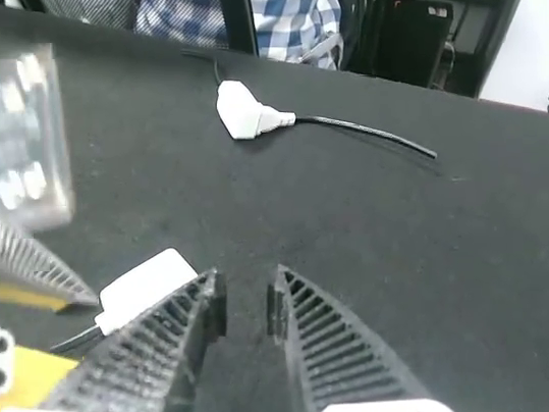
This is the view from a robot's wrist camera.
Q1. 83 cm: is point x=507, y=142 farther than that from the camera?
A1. No

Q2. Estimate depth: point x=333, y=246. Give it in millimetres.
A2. 290 mm

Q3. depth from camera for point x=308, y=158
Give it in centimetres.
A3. 34.8 cm

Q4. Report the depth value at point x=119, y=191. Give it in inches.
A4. 12.4 in

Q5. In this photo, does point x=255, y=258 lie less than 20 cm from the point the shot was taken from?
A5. No

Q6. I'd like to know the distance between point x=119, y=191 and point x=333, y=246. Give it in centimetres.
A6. 15.0 cm

